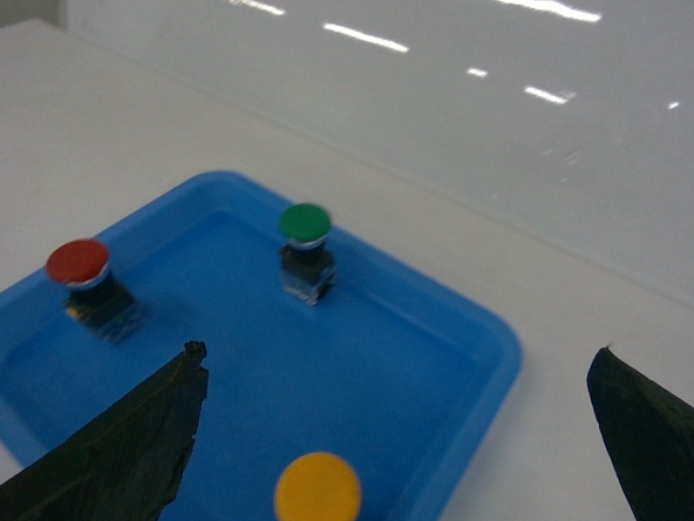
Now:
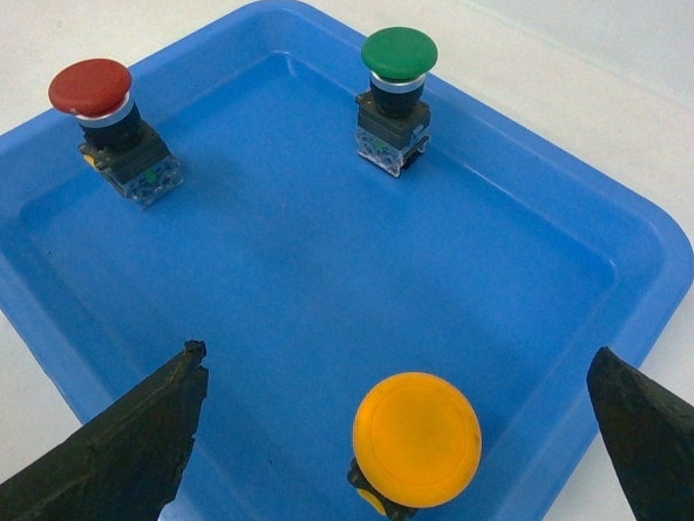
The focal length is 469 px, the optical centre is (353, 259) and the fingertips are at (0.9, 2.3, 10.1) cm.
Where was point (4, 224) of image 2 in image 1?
out of view
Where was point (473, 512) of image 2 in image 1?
out of view
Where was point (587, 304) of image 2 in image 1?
[458, 392]
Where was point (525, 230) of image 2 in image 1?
[411, 338]
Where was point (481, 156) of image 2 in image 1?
[376, 284]
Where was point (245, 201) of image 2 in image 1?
[195, 332]
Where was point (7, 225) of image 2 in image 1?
out of view
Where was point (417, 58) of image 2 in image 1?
[318, 226]
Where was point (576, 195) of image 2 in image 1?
[444, 309]
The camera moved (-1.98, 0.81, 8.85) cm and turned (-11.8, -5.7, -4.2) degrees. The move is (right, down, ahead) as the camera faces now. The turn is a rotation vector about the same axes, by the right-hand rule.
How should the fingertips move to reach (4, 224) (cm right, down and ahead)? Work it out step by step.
Match in image 1: out of view, so can't triangulate
Depth ≈ 25.6 cm
Right of the camera ≈ -19.2 cm
Down from the camera ≈ -1.9 cm
From the fingertips = (right, down, depth) - fingertips = (-19.2, -1.9, 25.6) - (0.9, 2.3, 10.1) = (-20.1, -4.2, 15.5) cm
Between the fingers? no
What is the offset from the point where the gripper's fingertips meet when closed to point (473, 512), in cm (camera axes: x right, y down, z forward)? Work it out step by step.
Match in image 1: out of view, so can't triangulate
Depth ≈ 17.3 cm
Right of the camera = (x - centre x) × depth / focal length = (473 - 353) × 17.3 / 469 = 4.4 cm
Down from the camera = (y - centre y) × depth / focal length = (512 - 259) × 17.3 / 469 = 9.3 cm
From the fingertips = (right, down, depth) - fingertips = (4.4, 9.3, 17.3) - (0.9, 2.3, 10.1) = (3.5, 7.0, 7.2) cm
Between the fingers? no
